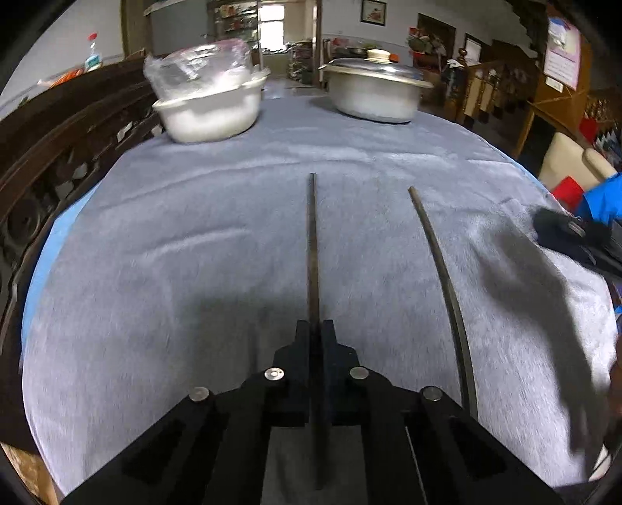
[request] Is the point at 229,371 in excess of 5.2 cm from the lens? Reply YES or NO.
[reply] YES
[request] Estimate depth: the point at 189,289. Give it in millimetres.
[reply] roughly 136 mm
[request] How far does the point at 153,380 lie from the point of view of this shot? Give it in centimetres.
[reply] roughly 9.9 cm
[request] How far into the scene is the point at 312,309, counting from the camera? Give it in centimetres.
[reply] roughly 13.2 cm
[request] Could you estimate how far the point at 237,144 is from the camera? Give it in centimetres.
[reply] roughly 26.9 cm
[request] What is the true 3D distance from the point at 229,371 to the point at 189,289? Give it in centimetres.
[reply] roughly 5.9 cm
